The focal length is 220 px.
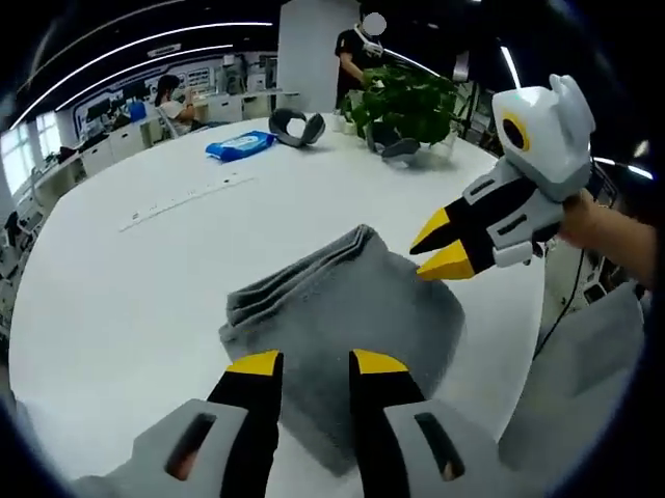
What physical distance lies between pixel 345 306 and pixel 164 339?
191 millimetres

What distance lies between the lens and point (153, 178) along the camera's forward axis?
0.411 m

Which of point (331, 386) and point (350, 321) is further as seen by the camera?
point (350, 321)

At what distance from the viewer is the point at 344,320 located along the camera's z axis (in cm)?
19.9

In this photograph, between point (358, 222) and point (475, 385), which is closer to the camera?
point (475, 385)

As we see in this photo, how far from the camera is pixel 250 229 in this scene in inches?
11.69

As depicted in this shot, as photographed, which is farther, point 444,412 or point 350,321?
point 350,321

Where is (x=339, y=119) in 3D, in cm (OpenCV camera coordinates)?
(5.5, -46.7, 67.4)

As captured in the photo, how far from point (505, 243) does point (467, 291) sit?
164mm

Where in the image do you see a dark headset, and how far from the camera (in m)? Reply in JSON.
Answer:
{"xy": [296, 127], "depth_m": 0.746}

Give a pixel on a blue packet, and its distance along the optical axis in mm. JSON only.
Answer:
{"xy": [241, 144], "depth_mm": 494}

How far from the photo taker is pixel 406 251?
29.3 centimetres

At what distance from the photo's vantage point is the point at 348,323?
0.196 meters

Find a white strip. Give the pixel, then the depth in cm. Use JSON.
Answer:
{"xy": [182, 201], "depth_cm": 33.9}

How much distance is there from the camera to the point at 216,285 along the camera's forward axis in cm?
22.4

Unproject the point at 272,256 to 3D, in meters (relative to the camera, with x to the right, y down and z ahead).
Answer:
(-0.062, 0.005, 0.264)

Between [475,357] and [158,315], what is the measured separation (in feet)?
1.163

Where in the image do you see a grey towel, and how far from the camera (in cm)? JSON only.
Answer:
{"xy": [333, 306], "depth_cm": 20.8}

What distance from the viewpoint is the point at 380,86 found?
516mm

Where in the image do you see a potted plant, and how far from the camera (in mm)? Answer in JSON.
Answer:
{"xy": [405, 104], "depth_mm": 481}

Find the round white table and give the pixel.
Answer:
[135, 311]

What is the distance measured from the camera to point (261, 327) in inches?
7.46

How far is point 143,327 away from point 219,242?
15.2 centimetres
